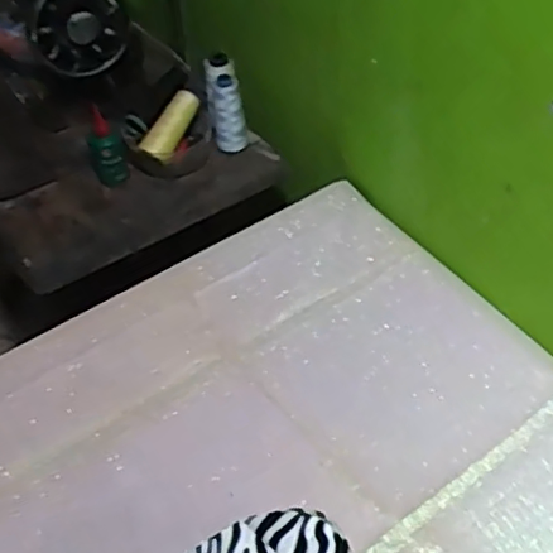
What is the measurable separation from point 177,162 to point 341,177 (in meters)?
0.235

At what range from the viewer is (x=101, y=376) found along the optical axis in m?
0.840

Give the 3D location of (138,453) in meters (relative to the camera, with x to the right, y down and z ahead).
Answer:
(-0.142, 0.184, 0.771)

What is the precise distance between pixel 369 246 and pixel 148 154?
34.1cm

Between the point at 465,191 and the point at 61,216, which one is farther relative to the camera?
the point at 61,216

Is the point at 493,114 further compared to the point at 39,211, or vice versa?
the point at 39,211

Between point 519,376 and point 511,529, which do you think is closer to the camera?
point 511,529

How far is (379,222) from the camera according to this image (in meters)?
0.974

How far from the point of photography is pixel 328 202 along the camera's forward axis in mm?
1013

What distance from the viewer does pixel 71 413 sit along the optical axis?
0.816m

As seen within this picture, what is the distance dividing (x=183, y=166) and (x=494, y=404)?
561 millimetres

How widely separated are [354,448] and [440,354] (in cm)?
15.6

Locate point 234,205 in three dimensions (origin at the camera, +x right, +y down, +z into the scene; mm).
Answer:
(-60, -103, 1069)

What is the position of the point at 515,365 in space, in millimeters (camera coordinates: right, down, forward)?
(271, 101, 804)

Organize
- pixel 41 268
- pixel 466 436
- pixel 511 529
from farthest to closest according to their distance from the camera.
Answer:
pixel 41 268, pixel 466 436, pixel 511 529

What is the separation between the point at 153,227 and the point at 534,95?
1.705 feet

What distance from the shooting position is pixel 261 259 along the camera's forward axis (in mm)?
940

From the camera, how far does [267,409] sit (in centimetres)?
79.7

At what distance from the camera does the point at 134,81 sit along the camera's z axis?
1.122m

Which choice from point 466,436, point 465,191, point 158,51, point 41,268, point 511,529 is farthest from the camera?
point 158,51

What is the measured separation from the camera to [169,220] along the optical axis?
1028mm

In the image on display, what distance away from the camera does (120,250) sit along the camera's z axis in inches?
38.70

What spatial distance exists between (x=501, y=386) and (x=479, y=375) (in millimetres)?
28
